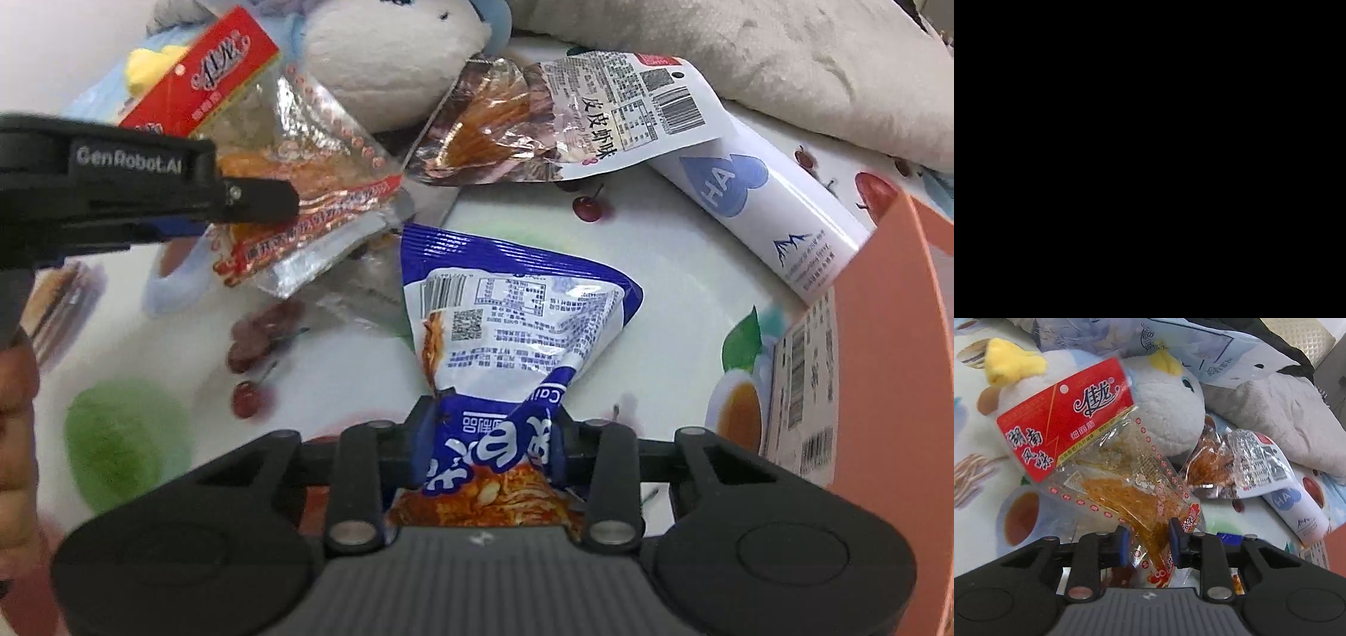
Quick check: how far is the plush near (1182, 418) from the spot at (1221, 399)? -> 21.4 cm
Is the distance from the camera to the spot at (1022, 360) greater than the distance to the plush near (1182, 418)? -> no
Tell me: the spot at (1195, 477) or the spot at (1102, 339), which is nearer the camera? -> the spot at (1102, 339)
Farther one, the spot at (1058, 431) or the spot at (1342, 437)? -> the spot at (1342, 437)
Figure out the depth difference between the spot at (1221, 399) and the closer spot at (1134, 522) -> 24.5 cm
